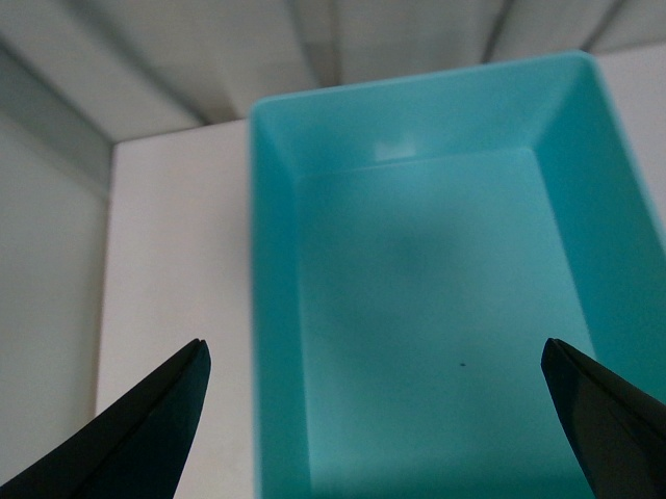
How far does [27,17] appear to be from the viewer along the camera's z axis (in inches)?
10.18

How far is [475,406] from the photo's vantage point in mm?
302

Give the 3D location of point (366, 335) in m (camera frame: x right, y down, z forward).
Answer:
(0.027, 0.063, 0.328)

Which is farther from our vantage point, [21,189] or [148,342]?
[148,342]

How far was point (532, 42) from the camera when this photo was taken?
0.358 m

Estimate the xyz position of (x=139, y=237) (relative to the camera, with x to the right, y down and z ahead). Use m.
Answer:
(-0.178, -0.017, 0.382)

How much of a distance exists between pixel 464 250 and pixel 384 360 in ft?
0.367

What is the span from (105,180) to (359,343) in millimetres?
286

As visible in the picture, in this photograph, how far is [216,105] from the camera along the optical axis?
0.383 meters

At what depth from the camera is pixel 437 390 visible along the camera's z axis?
309mm

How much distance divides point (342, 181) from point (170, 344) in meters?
0.204

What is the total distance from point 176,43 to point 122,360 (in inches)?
10.16

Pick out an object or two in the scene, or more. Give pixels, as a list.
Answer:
- empty bin [273, 313]

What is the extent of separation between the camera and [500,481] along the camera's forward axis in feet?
0.932

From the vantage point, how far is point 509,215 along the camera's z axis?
1.142 feet

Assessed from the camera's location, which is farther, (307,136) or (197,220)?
(197,220)

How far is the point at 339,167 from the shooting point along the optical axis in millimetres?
372

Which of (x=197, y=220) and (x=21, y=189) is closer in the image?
(x=21, y=189)
